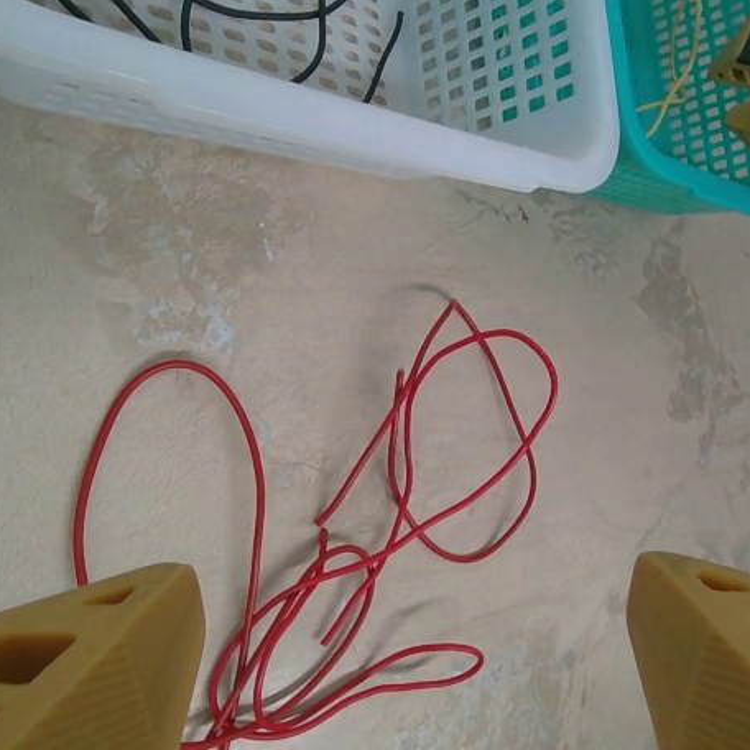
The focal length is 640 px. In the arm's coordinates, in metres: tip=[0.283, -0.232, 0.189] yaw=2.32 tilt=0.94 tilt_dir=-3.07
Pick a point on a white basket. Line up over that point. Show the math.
White basket: at (510, 60)
Where the gripper would land: (87, 533)
Offset right in the picture ≈ 0.144 m
Offset up in the picture ≈ 0.215 m
Picture right, in the arm's axes = (cos(yaw), sin(yaw)) = (cos(2.32), sin(2.32)) = (-0.681, 0.732)
Picture up, in the arm's axes = (-sin(yaw), cos(yaw)) = (-0.732, -0.681)
Move = offset right × picture right + offset up × picture up = 0.144 × (-0.681, 0.732) + 0.215 × (-0.732, -0.681) = (-0.255, -0.041) m
New position = tip + move = (0.283, -0.232) + (-0.255, -0.041) = (0.028, -0.273) m
Length of the move = √((-0.255)² + (-0.041)²) = 0.258 m
Lined up already (within 0.02 m)? 0.258 ≥ 0.02, so no
